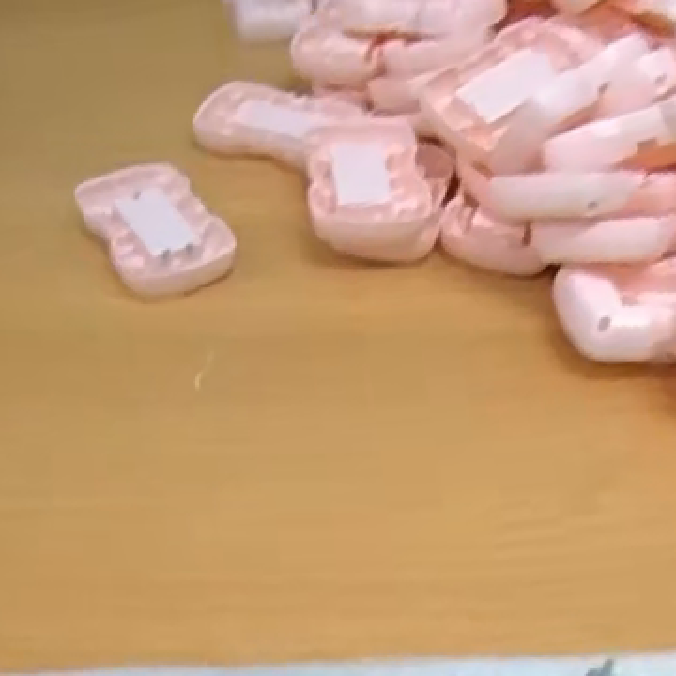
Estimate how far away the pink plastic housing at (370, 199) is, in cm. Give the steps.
Edge pixels: (305, 173), (452, 173)
True span ~ 7.1 cm
Apparent span = 452 - 305 = 147 px
Focal length ~ 1090 px
Depth = focal length * true span / apparent span = 1090 * 7.1 / 147 = 52.6 cm
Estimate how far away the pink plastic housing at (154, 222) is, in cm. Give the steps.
Edge pixels: (119, 169), (198, 288)
True span ~ 6.8 cm
Apparent span = sqrt((198 - 119)**2 + (288 - 169)**2) = 143 px
Depth = focal length * true span / apparent span = 1090 * 6.8 / 143 = 51.8 cm
